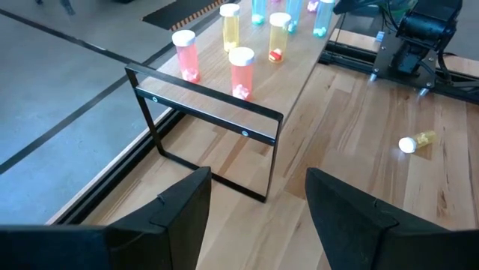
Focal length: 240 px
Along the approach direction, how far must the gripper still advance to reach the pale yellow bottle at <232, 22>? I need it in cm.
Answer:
27.5 cm
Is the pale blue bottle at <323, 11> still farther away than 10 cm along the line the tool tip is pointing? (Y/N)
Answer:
Y
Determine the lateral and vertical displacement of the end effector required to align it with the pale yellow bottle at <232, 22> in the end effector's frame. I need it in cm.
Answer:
Left: 2.3 cm; up: 9.1 cm
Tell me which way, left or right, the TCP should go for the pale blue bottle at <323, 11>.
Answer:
Right
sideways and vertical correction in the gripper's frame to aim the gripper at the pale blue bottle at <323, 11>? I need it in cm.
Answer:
Right: 11.3 cm; up: 10.9 cm
